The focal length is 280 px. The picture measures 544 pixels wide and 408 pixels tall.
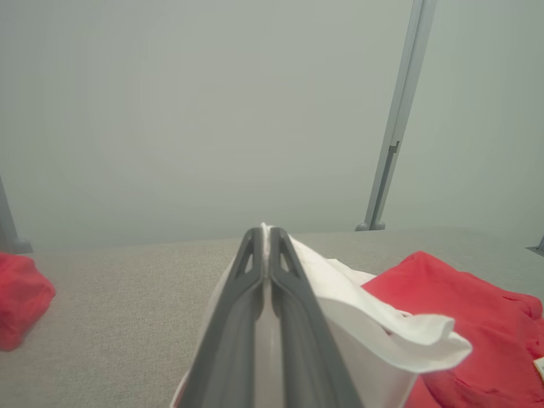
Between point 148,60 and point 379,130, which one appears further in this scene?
point 379,130

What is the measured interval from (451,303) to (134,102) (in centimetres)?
65.8

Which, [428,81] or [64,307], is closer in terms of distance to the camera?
[64,307]

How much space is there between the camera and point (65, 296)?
0.30 metres

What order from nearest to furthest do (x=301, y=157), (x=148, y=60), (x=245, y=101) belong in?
(x=148, y=60) → (x=245, y=101) → (x=301, y=157)

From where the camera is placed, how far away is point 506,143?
2.923 feet

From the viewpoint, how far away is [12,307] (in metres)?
0.22

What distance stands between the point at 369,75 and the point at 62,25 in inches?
26.41

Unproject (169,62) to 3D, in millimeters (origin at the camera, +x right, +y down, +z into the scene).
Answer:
(-213, -295, 588)

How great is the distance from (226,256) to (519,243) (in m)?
1.29

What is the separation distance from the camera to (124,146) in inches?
24.41

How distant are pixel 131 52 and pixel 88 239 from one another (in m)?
0.44

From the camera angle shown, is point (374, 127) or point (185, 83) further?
point (374, 127)

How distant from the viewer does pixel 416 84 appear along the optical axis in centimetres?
74.7

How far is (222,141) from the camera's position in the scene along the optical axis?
2.213 ft

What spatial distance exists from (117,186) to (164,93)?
0.24 metres

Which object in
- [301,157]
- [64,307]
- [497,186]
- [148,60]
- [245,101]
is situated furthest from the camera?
[497,186]

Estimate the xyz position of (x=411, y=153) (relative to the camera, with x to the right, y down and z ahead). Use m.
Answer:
(0.414, -0.148, 0.827)

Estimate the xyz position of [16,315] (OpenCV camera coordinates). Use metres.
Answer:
(-0.221, 0.096, 0.227)

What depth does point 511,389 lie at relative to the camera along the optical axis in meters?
0.20

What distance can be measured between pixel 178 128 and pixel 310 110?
323 millimetres

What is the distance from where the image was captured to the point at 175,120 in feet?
2.07

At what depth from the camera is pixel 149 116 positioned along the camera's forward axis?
61.3cm
